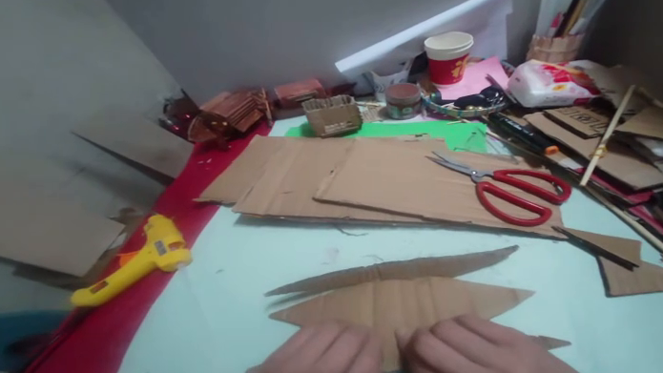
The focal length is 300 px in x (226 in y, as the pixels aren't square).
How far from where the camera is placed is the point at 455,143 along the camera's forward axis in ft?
1.32

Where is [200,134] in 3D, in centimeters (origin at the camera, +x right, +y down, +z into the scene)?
(-21.5, -11.6, 53.2)

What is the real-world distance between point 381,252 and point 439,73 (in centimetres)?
40.7

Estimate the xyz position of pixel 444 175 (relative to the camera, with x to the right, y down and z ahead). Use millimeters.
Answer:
(136, -18, 343)

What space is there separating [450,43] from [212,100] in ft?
1.34

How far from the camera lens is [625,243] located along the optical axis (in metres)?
0.24

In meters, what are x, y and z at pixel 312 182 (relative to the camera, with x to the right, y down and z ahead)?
(-0.022, -0.007, 0.373)

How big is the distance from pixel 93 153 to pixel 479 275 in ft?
5.17

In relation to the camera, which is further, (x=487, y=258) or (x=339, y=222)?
(x=339, y=222)

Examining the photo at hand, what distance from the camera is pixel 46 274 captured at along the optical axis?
3.932ft

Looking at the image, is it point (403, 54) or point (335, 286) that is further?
point (403, 54)

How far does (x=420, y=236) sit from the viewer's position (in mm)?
308

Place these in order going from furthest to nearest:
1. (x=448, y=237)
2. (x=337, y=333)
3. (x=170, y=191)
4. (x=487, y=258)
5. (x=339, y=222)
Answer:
(x=170, y=191) → (x=339, y=222) → (x=448, y=237) → (x=487, y=258) → (x=337, y=333)

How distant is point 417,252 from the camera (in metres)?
0.30

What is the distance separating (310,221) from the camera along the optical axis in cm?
34.3

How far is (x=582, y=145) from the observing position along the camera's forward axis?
1.014 ft

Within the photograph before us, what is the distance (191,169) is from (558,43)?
625mm

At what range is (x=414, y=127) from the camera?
1.533ft

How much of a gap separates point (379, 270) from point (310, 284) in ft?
0.21

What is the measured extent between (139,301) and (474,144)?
18.23 inches

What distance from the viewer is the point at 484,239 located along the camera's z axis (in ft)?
0.94

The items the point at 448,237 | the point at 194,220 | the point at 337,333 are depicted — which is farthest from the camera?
the point at 194,220
